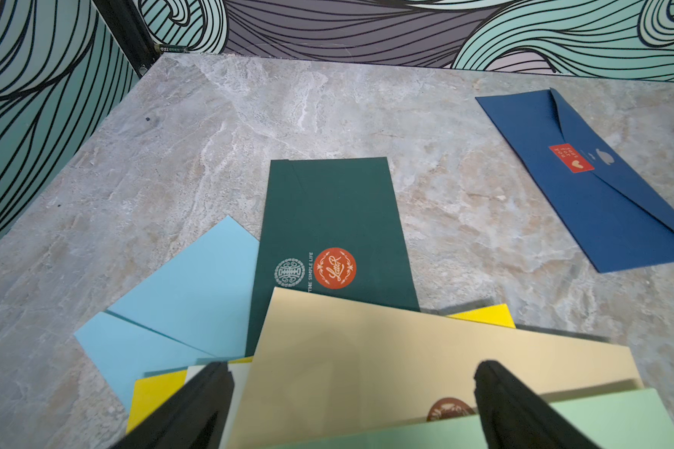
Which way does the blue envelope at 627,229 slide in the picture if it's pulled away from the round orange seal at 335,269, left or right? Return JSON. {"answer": "right"}
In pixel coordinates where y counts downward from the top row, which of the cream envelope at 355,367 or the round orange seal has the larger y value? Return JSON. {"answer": "the cream envelope"}
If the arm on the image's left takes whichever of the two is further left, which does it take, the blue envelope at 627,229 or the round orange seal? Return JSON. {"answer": "the round orange seal"}
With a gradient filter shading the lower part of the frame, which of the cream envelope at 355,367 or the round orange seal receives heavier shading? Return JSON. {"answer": "the cream envelope"}
